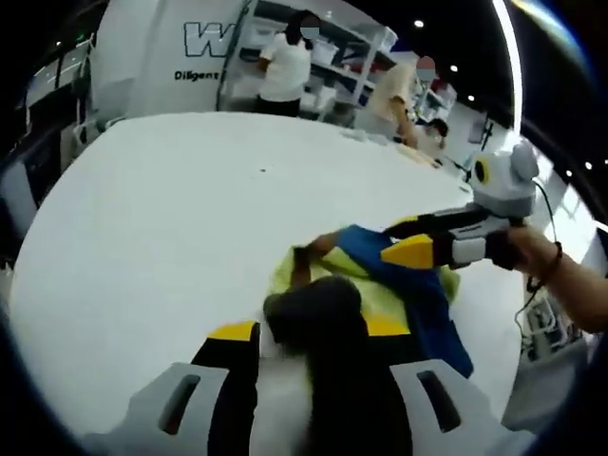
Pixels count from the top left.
**Question:** Assess if the crumpled garment seen at column 380, row 285 is at a larger distance from the camera than the spot at pixel column 454, row 90. (yes/no)
**Answer:** no

**Question:** Camera distance of the spot at pixel column 269, row 368?
**Answer:** roughly 12 centimeters

**Question:** Any idea how far the crumpled garment seen at column 380, row 285 is from the spot at pixel column 204, row 313?
**Answer:** roughly 17 centimeters

